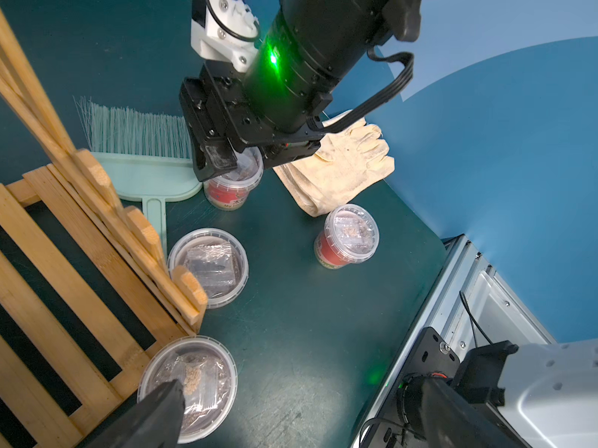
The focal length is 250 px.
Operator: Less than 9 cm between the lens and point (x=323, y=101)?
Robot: No.
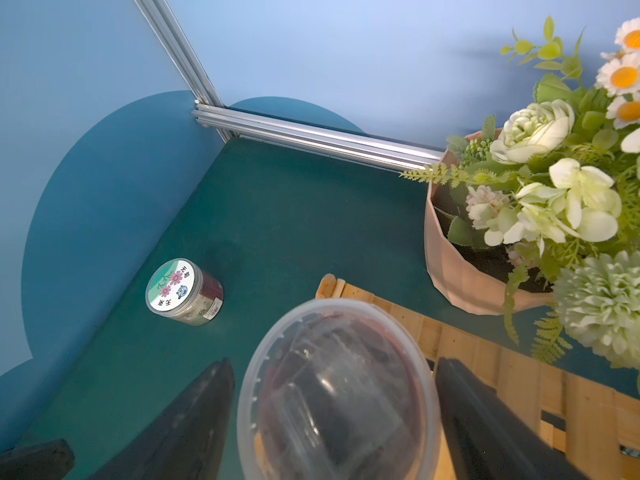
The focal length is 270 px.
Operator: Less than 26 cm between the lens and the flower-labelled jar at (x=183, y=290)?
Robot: No.
